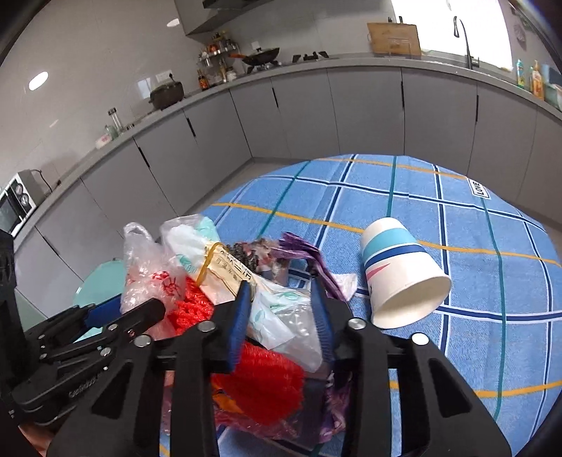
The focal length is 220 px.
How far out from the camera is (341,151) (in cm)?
133.6

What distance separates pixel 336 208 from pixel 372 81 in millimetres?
1060

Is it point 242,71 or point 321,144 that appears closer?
point 321,144

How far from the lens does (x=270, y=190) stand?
0.347 meters

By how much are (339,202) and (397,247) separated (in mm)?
146

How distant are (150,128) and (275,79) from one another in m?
0.852

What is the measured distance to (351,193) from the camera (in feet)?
0.980

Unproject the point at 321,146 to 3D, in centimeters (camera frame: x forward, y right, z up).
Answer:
(139.7, 29.4, 57.8)

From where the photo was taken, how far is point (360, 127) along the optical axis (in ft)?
3.707

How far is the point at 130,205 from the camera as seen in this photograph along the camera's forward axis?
1.078 m

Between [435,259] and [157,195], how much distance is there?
56.10 inches

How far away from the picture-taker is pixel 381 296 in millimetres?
139

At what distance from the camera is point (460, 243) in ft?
0.624

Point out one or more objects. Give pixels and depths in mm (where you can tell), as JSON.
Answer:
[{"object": "paper cup", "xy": [401, 270], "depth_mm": 138}, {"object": "blue checked tablecloth", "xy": [474, 217]}]

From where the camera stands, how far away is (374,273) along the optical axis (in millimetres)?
160

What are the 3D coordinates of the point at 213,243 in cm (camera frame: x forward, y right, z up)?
(14.9, -4.6, -0.9)

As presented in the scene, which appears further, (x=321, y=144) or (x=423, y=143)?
(x=321, y=144)

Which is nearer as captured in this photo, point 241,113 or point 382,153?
point 382,153
